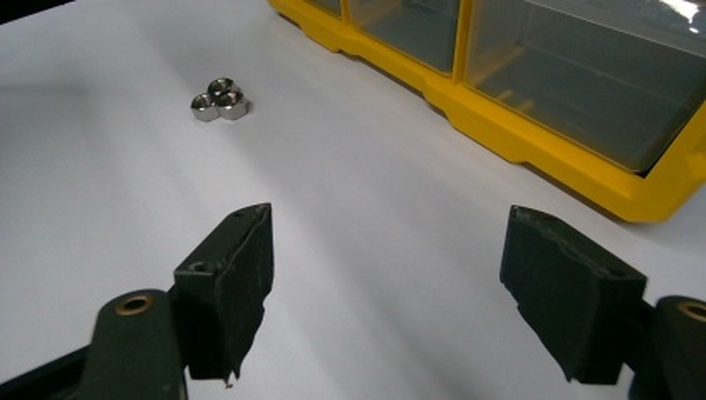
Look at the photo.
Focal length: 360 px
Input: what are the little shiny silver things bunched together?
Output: metal hex nuts
Input: What depth does the camera see the nuts at (217, 99) at? Report lengths in cm.
Output: About 28.3 centimetres.
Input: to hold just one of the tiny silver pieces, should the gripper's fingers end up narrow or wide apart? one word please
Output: narrow
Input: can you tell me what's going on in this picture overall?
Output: a pale work surface is seen from above, with the gripper's two dark fingers open at the bottom. a few small shiny metal pieces sit in a cluster toward the upper left. a yellow-framed unit with see-through compartments runs along the upper right.
Input: Distance of point (353, 220) from camera < 9.7 centimetres? (Y/N)
Output: N
